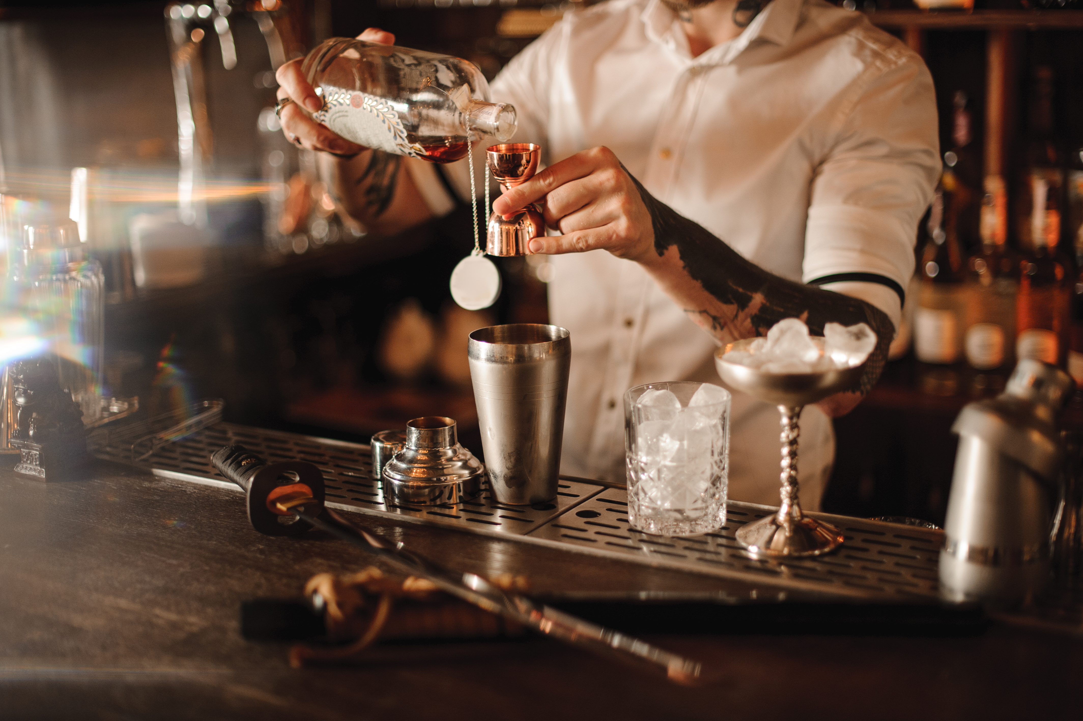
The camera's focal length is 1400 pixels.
Camera-to-spot at pixel (x=405, y=484) range?
1157 mm
Camera-to-metal drip tray at (x=583, y=521) range?
1132 mm
Camera-to-spot at pixel (x=190, y=480) range?
1236 mm
Camera-to-spot at pixel (x=683, y=564) range?
1051 mm
